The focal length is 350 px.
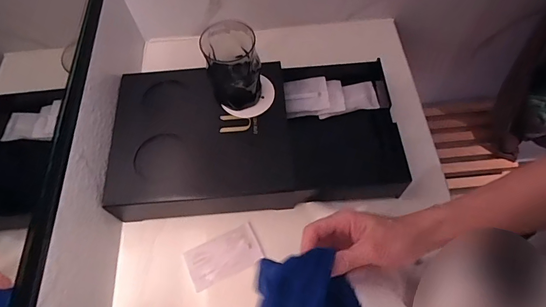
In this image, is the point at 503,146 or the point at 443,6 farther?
the point at 503,146

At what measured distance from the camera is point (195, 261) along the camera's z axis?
0.510m

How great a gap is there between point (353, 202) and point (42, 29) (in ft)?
2.194

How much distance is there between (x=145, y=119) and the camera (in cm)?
52.8

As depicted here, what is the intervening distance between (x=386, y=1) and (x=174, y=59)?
1.422 feet

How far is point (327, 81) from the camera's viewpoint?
0.609 m

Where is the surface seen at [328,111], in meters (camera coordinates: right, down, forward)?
(0.089, -0.069, 0.571)

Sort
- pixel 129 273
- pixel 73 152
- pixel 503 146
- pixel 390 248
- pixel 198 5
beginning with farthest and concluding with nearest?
pixel 503 146 → pixel 198 5 → pixel 129 273 → pixel 73 152 → pixel 390 248

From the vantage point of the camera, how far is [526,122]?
79.2 cm

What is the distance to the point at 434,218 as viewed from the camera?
0.348 metres

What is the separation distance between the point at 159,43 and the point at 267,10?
0.222 metres

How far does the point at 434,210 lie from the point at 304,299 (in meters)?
0.158

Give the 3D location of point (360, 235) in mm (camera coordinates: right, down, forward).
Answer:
(87, 81, 349)

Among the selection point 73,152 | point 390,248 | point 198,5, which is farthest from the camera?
point 198,5

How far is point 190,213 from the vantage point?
0.519m

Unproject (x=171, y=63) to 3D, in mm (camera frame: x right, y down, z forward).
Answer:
(-211, -186, 732)

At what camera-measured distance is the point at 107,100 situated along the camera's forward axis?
523 millimetres

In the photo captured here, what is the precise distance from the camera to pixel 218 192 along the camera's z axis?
0.480 m

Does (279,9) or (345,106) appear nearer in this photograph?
(345,106)

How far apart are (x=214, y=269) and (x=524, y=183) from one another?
1.281 feet

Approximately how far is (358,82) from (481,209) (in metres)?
0.318

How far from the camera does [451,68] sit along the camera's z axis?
33.28 inches

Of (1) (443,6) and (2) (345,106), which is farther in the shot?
(1) (443,6)
